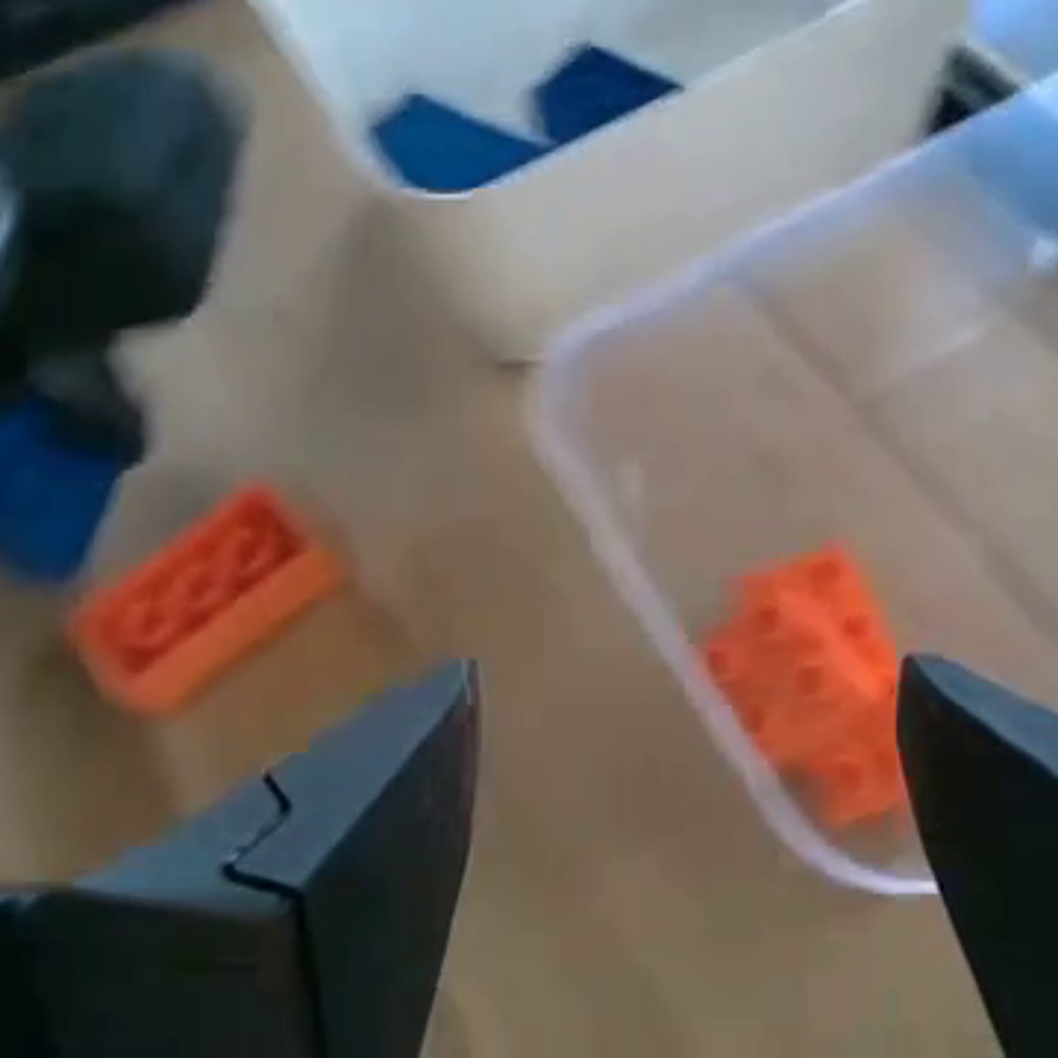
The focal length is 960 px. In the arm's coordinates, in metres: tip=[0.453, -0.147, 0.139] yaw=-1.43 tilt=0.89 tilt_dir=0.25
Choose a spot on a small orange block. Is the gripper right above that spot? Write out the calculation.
Small orange block: pixel (233, 577)
Going straight down, the gripper lands at: (729, 898)
Offset right in the image ≈ -0.134 m
Offset up in the image ≈ 0.084 m
Image right, in the arm's axes = (cos(yaw), sin(yaw)) = (cos(-1.43), sin(-1.43)) = (0.140, -0.990)
Image up, in the arm's axes = (-sin(yaw), cos(yaw)) = (0.990, 0.140)
Move = offset right · image right + offset up · image up = -0.134 · (0.140, -0.990) + 0.084 · (0.990, 0.140) = (0.064, 0.144) m
New position = tip + move = (0.453, -0.147) + (0.064, 0.144) = (0.517, -0.003) m
Distance to move = √(0.064² + 0.144²) = 0.158 m
Lined up (within 0.02 m)? 0.158 ≥ 0.02, so no
